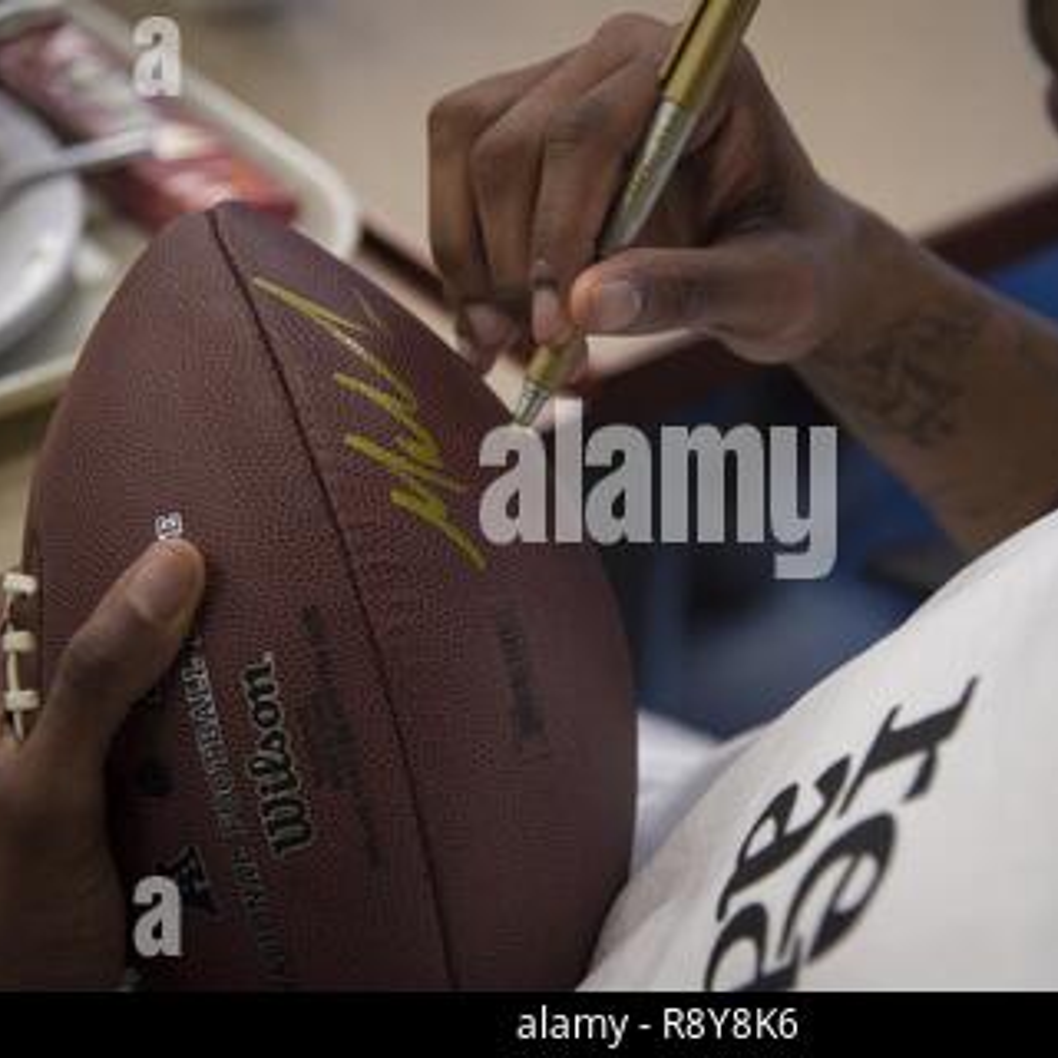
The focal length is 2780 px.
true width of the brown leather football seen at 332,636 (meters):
0.139
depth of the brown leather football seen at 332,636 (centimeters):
76.1
